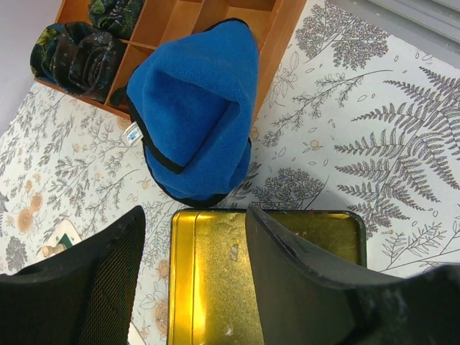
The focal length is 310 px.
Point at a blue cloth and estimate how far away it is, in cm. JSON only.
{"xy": [191, 88], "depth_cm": 27.0}
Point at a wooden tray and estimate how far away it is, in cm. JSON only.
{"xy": [172, 18], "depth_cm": 40.6}
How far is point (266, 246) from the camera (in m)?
0.11
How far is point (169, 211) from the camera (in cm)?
37.6
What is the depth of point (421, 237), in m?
0.25
